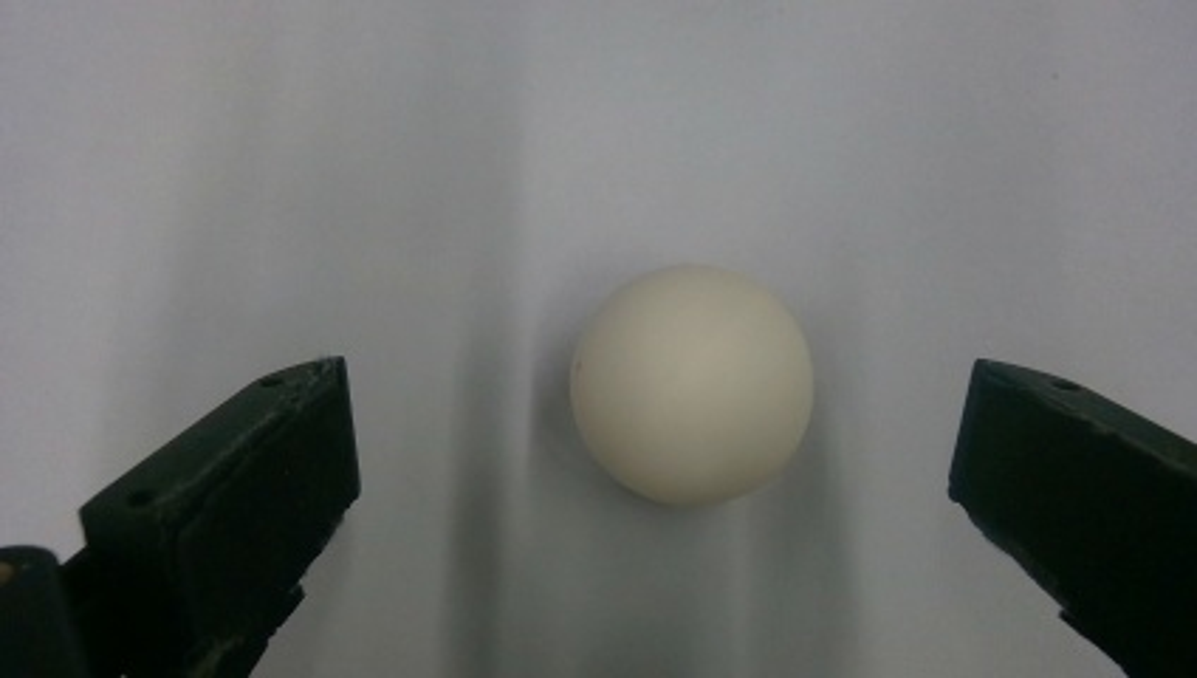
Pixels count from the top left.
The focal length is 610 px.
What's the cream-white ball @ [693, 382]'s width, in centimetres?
About 3.7cm, judging by the image.
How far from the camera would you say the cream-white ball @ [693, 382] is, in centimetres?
Roughly 8.6cm from the viewpoint.
